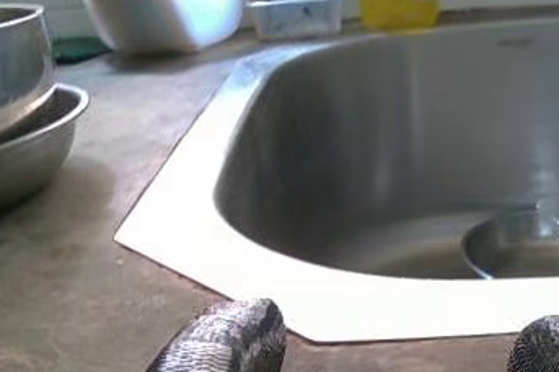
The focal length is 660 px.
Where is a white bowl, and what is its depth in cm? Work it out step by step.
Pixel: (183, 17)
Opposite edges: (94, 23), (241, 9)
Size in the image = √((241 - 94)² + (23 - 9)²) = 148 px
Actual size ≈ 12.1 cm
Distance from the camera = focal length × actual size / size in the image = 660 × 12.1 / 148 = 54.0 cm
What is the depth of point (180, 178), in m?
0.280
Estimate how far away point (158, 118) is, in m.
0.375
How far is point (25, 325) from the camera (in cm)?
18.1
